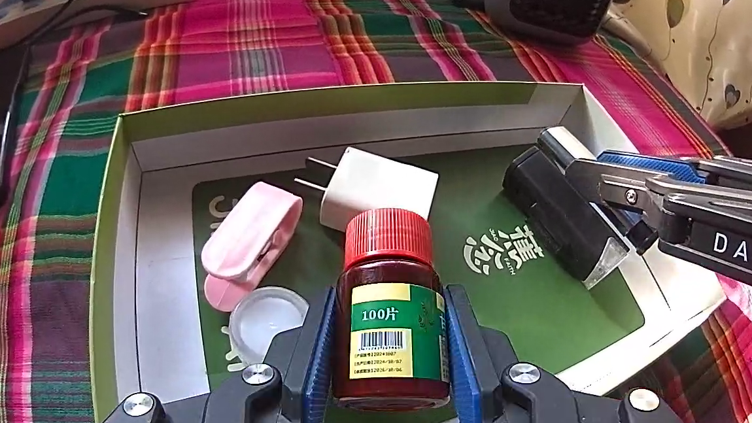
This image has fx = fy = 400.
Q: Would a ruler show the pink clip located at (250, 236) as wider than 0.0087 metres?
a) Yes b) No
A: a
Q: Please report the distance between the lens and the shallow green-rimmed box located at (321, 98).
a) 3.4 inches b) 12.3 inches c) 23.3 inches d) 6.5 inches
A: d
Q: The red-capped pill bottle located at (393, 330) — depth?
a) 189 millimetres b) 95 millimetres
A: b
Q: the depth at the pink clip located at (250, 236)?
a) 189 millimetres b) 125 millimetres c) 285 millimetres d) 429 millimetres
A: b
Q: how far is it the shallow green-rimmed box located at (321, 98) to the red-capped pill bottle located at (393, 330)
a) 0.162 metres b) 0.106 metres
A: b
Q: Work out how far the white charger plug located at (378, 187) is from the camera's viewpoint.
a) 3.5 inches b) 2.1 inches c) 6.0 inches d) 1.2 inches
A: c
